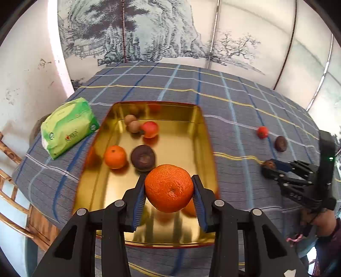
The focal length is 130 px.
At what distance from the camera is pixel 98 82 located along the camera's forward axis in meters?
0.418

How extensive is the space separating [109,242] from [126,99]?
1.154 ft

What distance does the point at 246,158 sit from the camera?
233 millimetres

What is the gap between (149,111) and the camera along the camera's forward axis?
0.262 metres

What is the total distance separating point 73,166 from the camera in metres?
0.180

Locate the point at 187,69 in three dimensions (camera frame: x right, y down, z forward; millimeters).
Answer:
(83, -342, 521)

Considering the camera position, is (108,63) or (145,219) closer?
(145,219)

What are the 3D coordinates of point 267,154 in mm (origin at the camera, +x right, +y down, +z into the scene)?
(228, 23, 243)

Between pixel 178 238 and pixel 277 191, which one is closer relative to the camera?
pixel 178 238

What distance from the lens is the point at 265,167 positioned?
0.204 m

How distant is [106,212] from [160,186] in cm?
4.5

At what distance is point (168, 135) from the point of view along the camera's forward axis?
0.257m

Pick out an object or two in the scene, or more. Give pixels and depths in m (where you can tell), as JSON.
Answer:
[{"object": "green tissue pack", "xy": [68, 128], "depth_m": 0.197}, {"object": "dark brown fruit", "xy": [143, 157], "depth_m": 0.193}, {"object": "red fruit", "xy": [150, 129], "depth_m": 0.231}, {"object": "wooden chair", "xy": [13, 183]}, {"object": "gold-lined red toffee tin", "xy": [192, 145], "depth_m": 0.247}]

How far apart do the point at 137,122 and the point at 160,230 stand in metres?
0.192

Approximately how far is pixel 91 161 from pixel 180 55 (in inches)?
28.25

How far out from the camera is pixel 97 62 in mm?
627

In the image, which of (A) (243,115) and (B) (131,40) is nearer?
(A) (243,115)

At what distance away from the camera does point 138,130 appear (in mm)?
245
